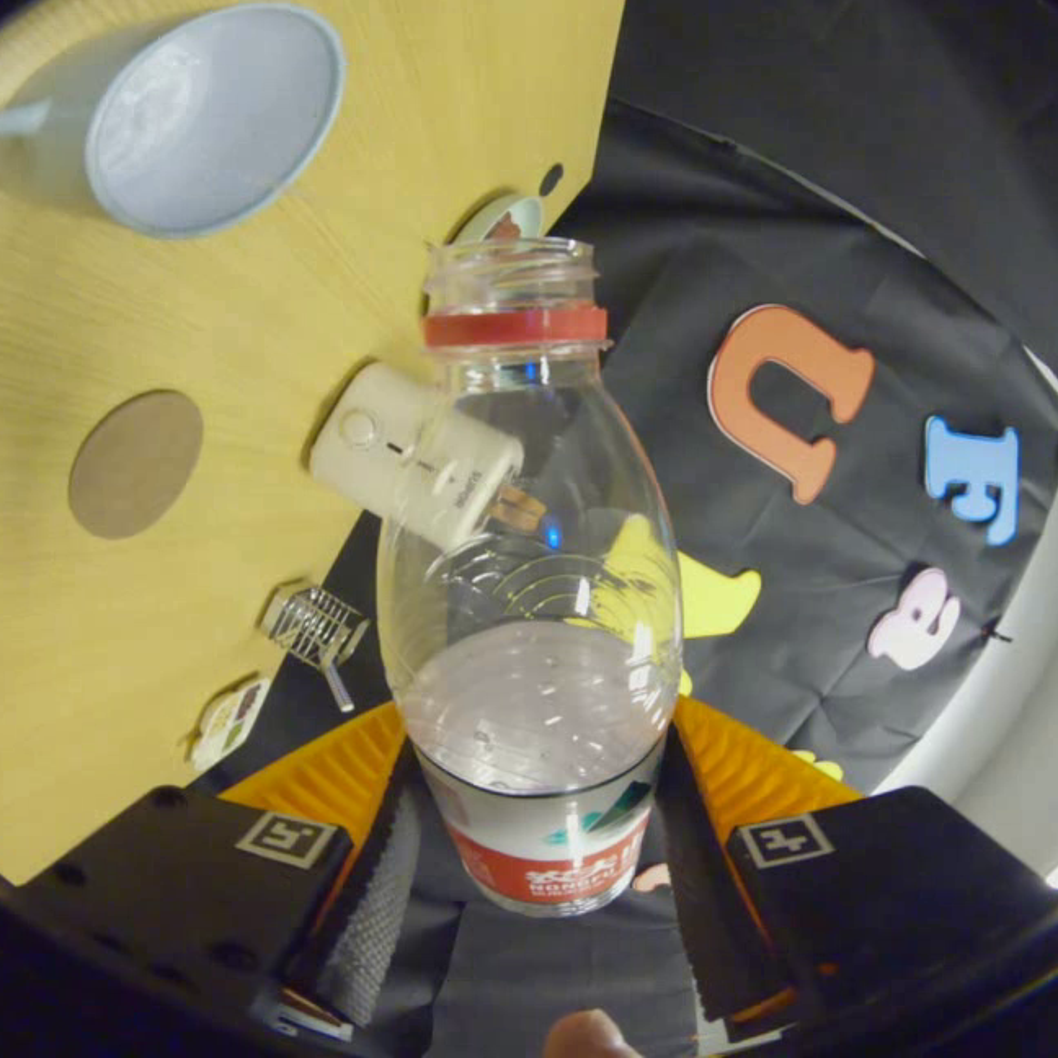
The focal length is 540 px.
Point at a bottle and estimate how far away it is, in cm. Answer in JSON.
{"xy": [529, 554], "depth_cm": 9.1}
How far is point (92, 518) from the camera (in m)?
0.264
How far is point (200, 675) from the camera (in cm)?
50.5
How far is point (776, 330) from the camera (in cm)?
86.6
